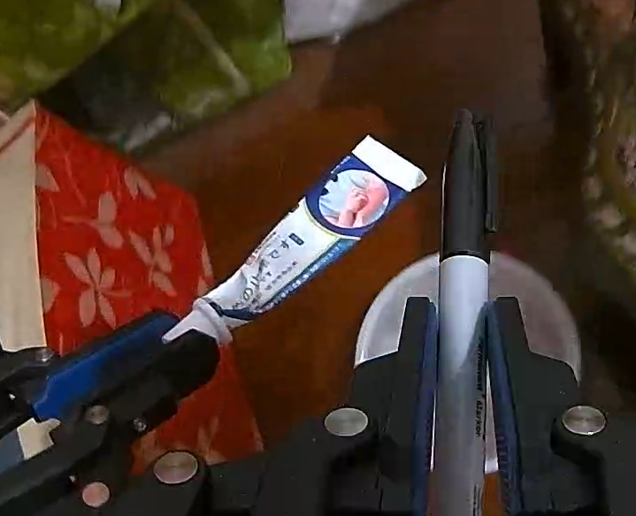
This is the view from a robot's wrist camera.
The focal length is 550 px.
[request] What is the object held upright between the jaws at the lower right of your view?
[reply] A marker with a black cap
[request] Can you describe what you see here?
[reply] I see two black grippers over a brown surface, one holding a white and blue squeeze tube and the other a marker with a black cap, with a round whitish object and a red floral-patterned item nearby.
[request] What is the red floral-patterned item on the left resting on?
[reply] The red floral-patterned item is on the brown surface.
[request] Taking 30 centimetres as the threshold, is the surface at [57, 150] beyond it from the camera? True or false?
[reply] true
